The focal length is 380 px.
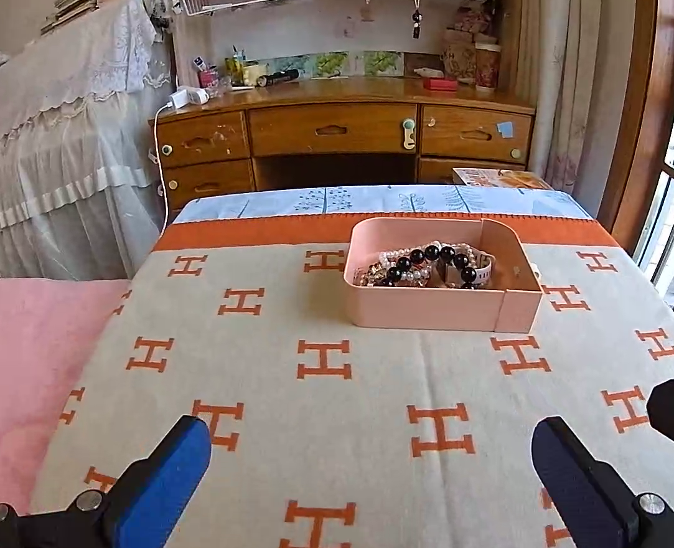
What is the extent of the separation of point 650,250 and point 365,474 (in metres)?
1.028

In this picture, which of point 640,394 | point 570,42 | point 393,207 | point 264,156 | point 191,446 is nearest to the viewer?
point 191,446

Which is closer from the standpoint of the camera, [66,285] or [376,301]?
[376,301]

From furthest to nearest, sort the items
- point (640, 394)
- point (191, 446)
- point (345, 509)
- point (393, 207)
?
point (393, 207), point (640, 394), point (345, 509), point (191, 446)

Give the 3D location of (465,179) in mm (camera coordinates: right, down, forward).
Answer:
(305, -232, 867)

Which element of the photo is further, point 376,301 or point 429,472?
point 376,301

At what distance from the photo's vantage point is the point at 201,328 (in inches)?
14.29

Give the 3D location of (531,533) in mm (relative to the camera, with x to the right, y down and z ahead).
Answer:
(122, 163, 179)

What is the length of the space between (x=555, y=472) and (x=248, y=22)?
1.694 metres

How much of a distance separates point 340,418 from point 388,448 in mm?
44

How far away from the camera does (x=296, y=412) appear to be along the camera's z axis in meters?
0.278

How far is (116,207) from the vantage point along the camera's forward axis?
3.703 ft

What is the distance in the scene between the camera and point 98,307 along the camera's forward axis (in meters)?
0.622

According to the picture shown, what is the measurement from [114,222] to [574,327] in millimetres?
1323

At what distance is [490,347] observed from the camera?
1.032ft

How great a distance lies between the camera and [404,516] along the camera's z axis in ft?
0.669

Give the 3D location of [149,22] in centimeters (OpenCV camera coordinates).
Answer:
(-66.6, -88.8, 100.6)

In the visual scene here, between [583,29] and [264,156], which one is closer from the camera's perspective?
[583,29]

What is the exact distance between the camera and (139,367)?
0.325 metres

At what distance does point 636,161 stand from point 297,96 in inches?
36.50

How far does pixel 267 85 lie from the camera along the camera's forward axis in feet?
4.269

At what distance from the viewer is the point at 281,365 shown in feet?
1.042

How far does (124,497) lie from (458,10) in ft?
5.366
